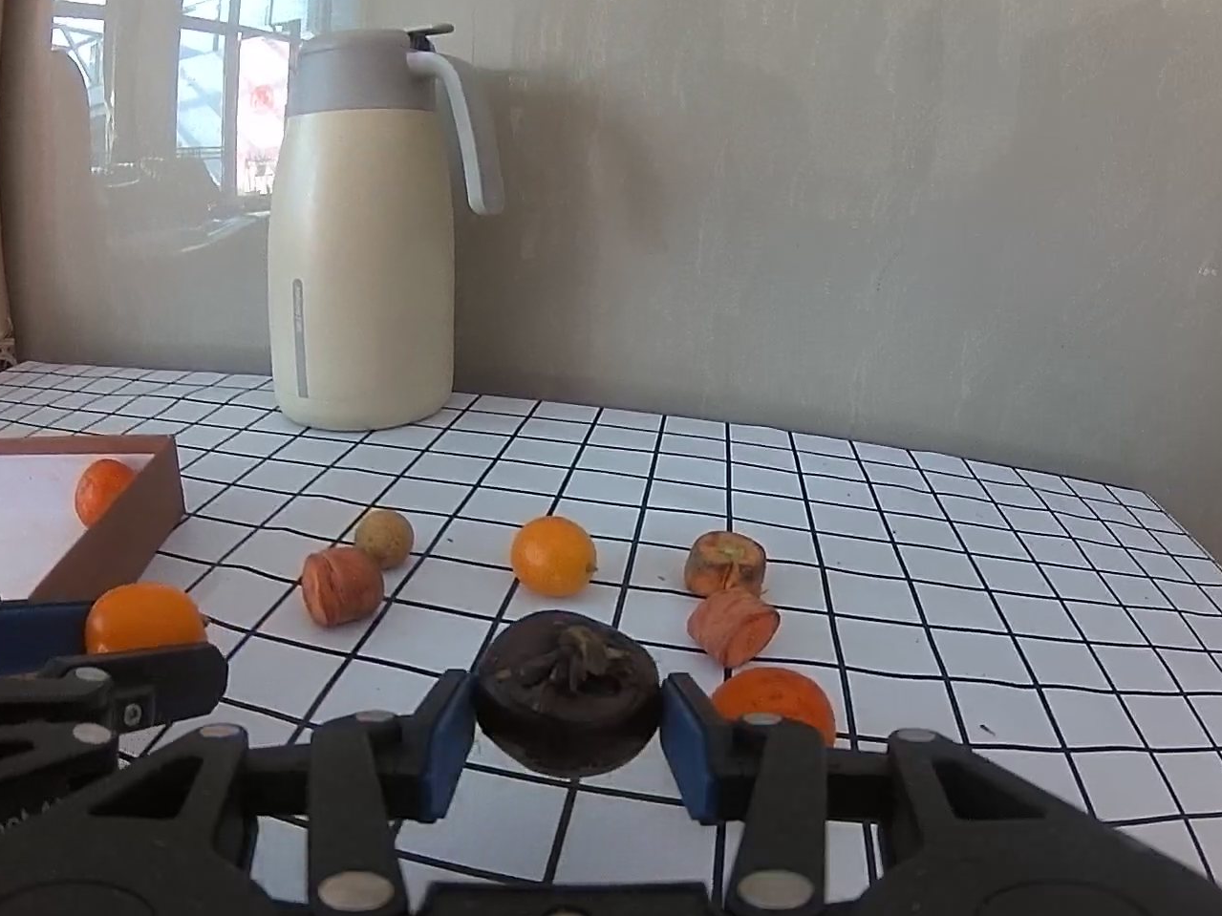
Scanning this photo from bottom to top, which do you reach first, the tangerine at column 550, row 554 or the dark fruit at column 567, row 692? The dark fruit.
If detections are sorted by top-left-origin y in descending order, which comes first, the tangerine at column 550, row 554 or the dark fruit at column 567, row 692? The dark fruit.
